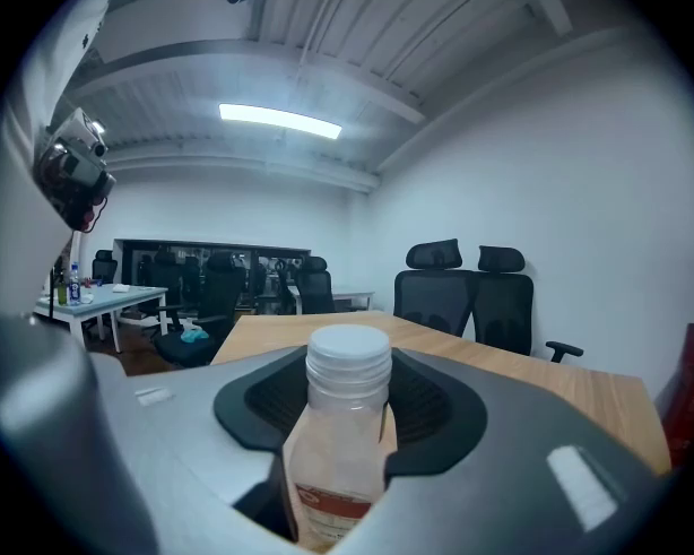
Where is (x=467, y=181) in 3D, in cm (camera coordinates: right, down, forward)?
(76.9, -61.4, 85.7)

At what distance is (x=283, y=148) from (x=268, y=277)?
1588 millimetres

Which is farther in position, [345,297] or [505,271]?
[345,297]

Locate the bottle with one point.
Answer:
(338,438)

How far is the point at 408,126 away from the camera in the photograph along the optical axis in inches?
46.28

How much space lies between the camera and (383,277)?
1728 millimetres

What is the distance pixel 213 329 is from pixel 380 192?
196.0cm

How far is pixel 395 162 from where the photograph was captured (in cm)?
153.3

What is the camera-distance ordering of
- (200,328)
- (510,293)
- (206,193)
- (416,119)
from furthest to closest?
(206,193), (416,119), (200,328), (510,293)

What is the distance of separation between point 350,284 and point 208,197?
2216mm

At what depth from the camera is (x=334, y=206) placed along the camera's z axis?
2227 mm

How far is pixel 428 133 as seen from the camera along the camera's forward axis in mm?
1089

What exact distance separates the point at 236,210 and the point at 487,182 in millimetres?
2525

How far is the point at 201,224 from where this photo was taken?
176.5 centimetres

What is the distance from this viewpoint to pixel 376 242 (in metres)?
1.844

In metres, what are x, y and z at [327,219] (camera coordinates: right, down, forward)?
(-0.270, -0.776, 2.216)

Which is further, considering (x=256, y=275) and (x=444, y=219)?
(x=256, y=275)

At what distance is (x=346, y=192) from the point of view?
226.4cm
